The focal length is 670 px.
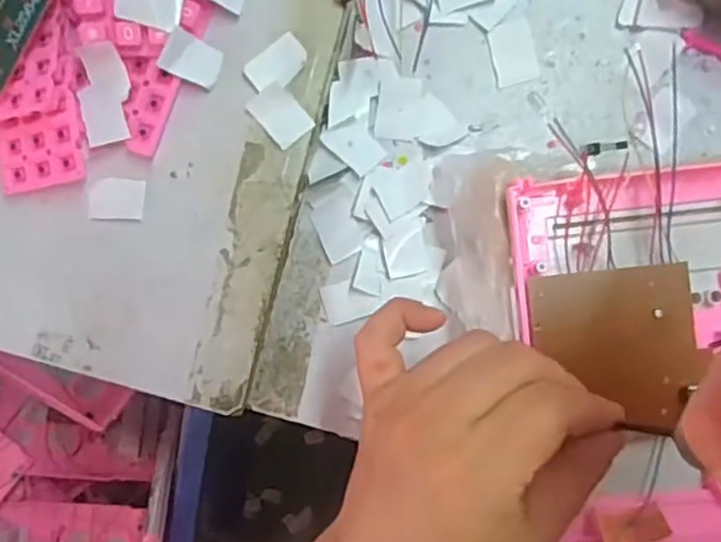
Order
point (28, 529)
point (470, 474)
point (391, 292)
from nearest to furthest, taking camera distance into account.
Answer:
point (470, 474), point (391, 292), point (28, 529)

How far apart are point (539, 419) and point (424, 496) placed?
0.153 ft

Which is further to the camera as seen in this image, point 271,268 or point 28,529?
point 28,529

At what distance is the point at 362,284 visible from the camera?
33.7cm

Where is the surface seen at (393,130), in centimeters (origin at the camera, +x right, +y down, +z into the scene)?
(1.6, -6.9, 34.3)

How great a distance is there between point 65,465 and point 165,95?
44.7cm

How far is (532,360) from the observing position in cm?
24.9

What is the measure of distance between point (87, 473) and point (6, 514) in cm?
8.1

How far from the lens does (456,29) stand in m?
0.343

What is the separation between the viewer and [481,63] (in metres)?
0.344

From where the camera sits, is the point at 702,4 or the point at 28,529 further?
the point at 28,529

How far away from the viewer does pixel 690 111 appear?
0.340 m

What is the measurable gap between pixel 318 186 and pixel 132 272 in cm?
10.3

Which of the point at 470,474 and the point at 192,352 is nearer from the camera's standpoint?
the point at 470,474

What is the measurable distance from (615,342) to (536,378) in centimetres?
7.4

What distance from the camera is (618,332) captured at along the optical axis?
299 mm

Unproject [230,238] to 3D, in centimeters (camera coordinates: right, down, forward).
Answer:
(-6.5, -1.5, 32.8)

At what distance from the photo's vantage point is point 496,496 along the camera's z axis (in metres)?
0.216

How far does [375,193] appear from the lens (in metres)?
0.331

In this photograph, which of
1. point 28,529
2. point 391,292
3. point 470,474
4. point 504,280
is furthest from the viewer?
point 28,529

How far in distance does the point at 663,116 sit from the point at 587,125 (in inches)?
1.42

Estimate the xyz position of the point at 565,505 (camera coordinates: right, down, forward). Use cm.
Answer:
(7.3, 8.5, 24.2)

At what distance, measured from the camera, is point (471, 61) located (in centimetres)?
34.4
